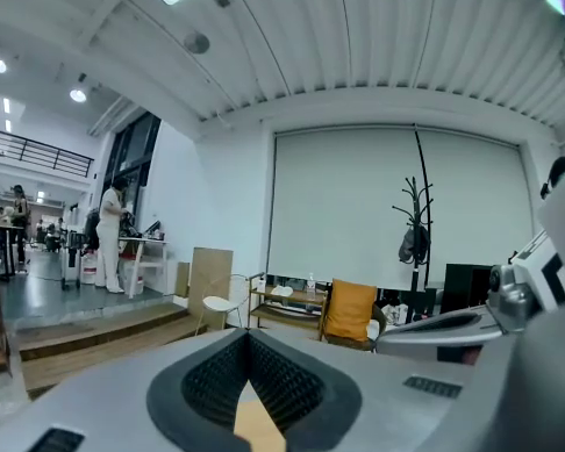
Prompt: Is the spot at (x=193, y=110) at a shallower depth than the spot at (x=128, y=306)? (Y/N)
Response: N

Prompt: Is the spot at (x=140, y=263) at a shallower depth than the spot at (x=223, y=169)? (Y/N)
Response: Y

Prompt: For the log: distance between the spot at (x=223, y=169) and the spot at (x=213, y=294) in feet? Say it as you would aloud.
Response: Five feet

Prompt: Can you tell how far the spot at (x=213, y=294) is from the camera in feet? Say it as you would aloud.
Response: Six feet

